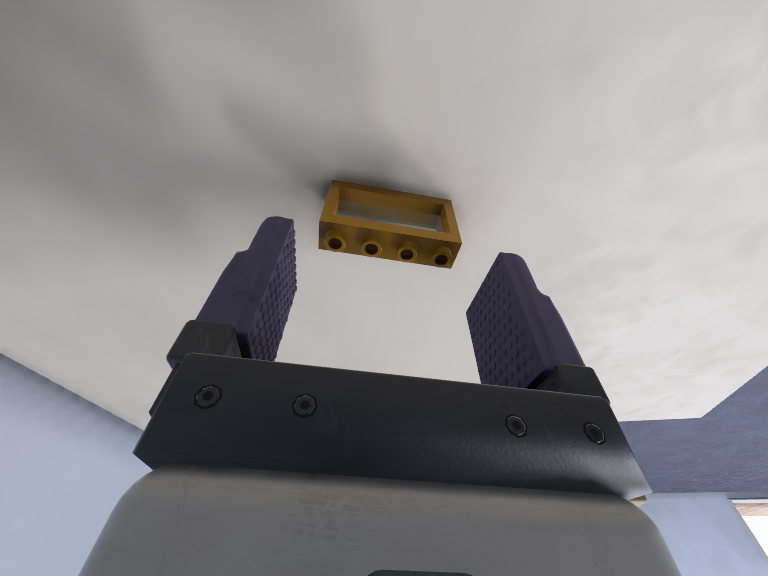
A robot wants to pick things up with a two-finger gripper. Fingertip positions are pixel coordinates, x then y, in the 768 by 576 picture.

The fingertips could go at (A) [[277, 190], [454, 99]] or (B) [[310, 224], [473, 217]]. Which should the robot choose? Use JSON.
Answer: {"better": "B", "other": "slips"}

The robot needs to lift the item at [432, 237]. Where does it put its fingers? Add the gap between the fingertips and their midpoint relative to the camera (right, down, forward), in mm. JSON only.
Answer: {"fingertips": [[315, 241], [475, 179]], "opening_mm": 88, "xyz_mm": [2, -38, 159]}

